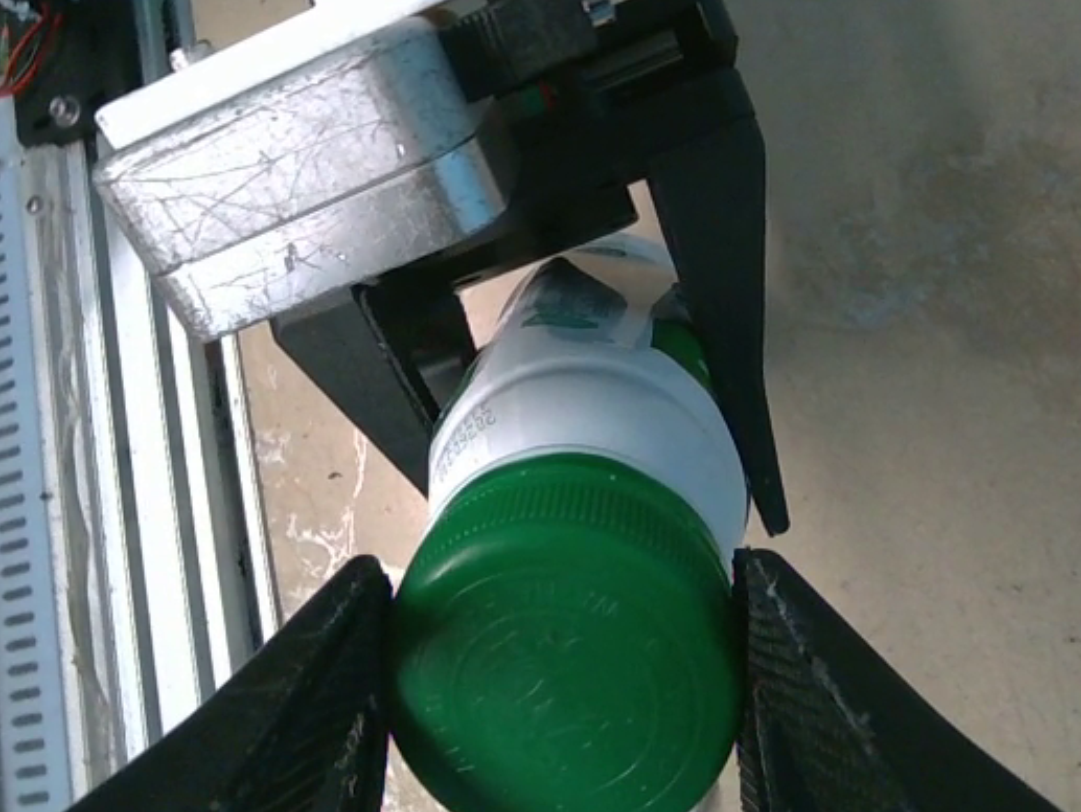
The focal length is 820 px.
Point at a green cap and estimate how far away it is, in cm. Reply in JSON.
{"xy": [567, 670], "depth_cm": 8.7}
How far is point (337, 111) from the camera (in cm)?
8.3
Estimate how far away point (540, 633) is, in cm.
8.6
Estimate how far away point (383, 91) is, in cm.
8.3
